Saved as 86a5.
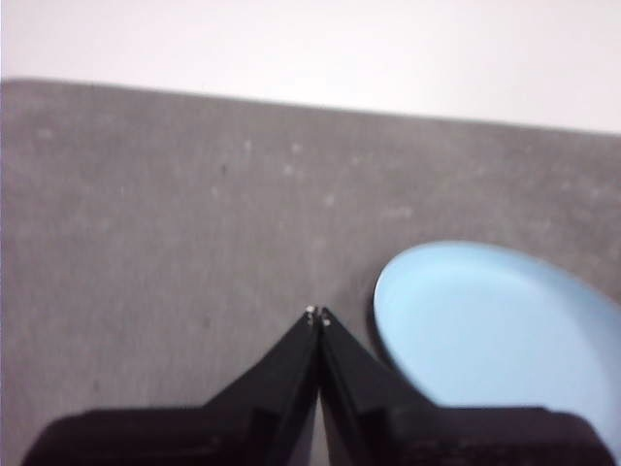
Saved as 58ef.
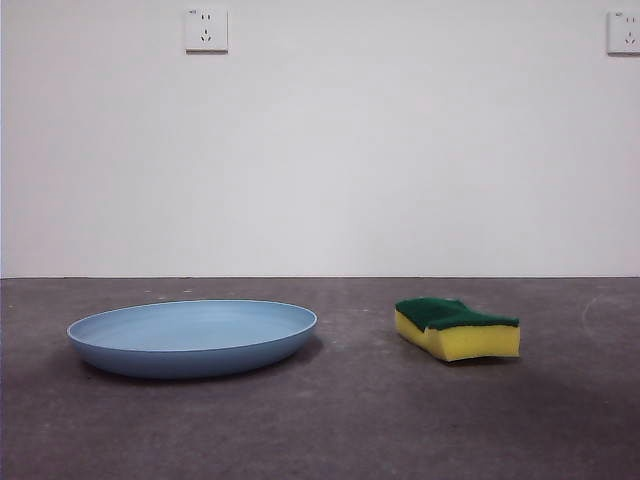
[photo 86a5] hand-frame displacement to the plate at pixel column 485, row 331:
12.8 centimetres to the right, then 11.7 centimetres down, then 17.6 centimetres forward
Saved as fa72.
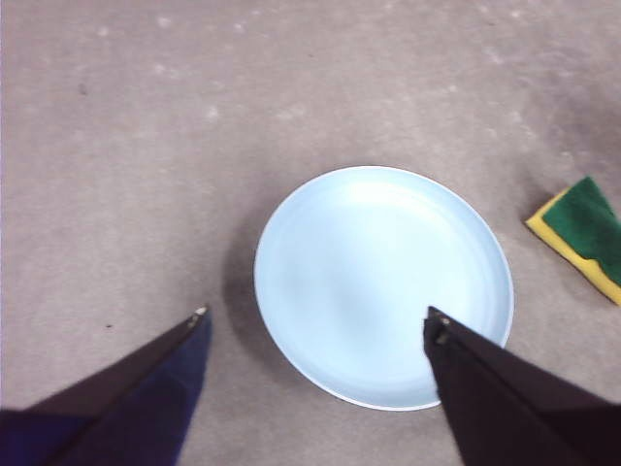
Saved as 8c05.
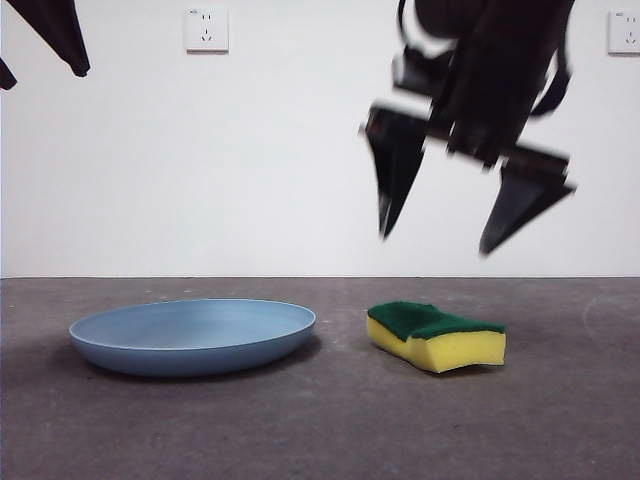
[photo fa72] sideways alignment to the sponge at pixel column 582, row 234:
22.4 centimetres to the right
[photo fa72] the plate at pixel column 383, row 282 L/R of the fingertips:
right
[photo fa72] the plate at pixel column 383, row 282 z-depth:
36.9 centimetres
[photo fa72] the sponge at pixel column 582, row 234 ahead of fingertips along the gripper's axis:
23.7 centimetres
